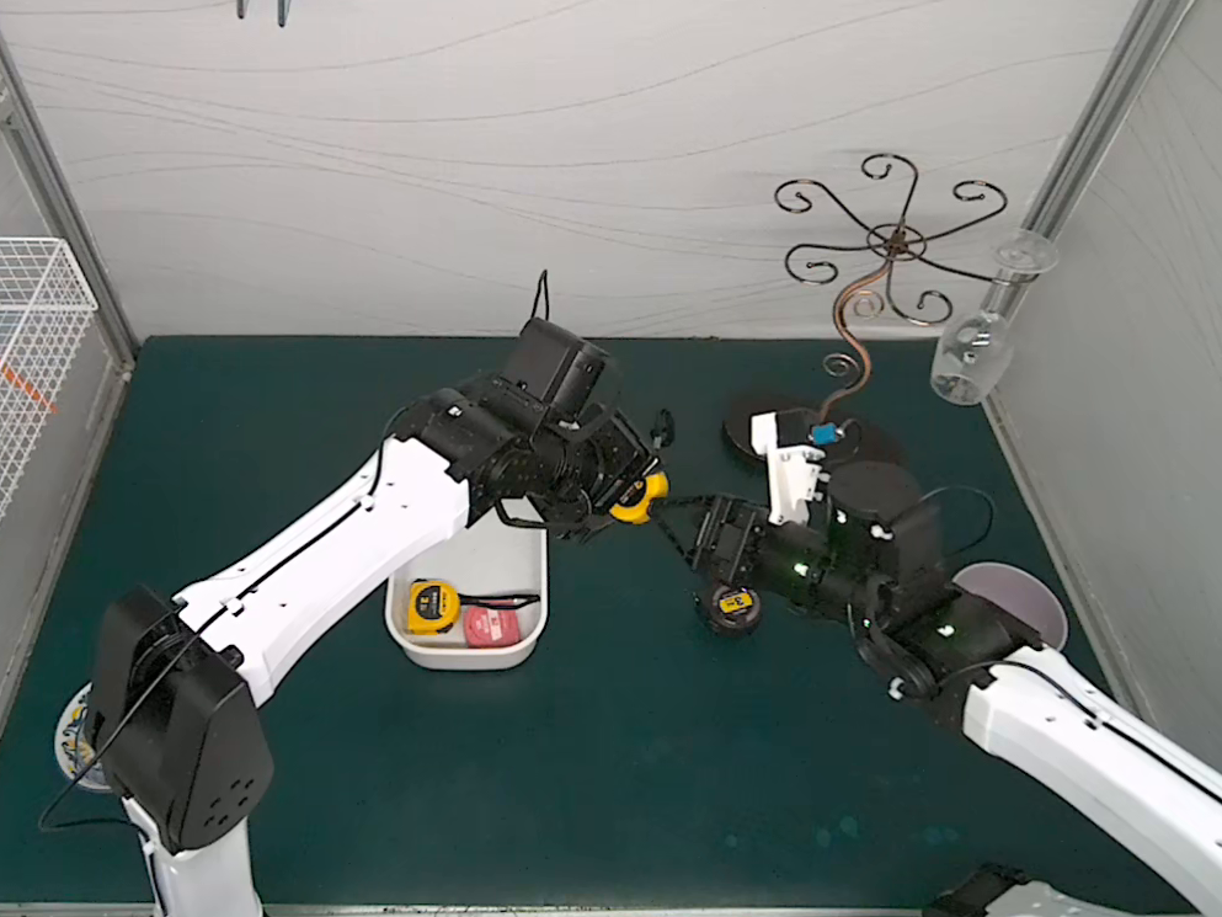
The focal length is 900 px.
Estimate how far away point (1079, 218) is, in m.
1.073
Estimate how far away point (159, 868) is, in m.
0.548
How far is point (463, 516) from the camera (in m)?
0.572
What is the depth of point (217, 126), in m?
1.009
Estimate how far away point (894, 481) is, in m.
0.605
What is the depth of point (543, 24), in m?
0.929
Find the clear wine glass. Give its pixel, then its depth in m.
(965, 356), 0.902 m
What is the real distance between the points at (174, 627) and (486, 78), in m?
0.702
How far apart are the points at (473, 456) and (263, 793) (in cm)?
22.8
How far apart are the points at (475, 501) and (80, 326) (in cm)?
43.9
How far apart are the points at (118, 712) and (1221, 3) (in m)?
1.122
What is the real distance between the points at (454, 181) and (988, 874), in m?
0.878
